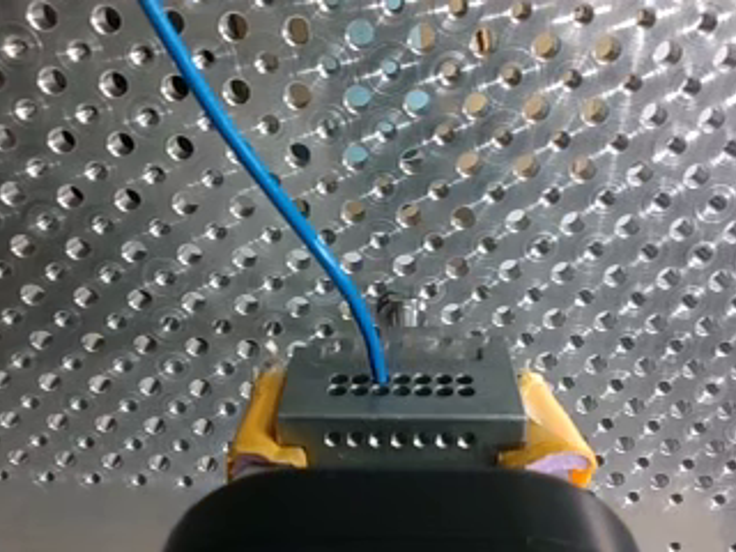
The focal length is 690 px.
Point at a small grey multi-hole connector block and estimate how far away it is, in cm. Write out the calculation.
Position in the image: (440, 419)
Edge pixels: (284, 397), (518, 397)
Size in pixels = 518 - 284 = 234 px
Actual size ~ 4.0 cm
Depth = focal length * actual size / size in pixels = 690 * 4.0 / 234 = 11.8 cm
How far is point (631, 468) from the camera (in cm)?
31.2
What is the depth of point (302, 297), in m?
0.272
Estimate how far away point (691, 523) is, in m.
0.328
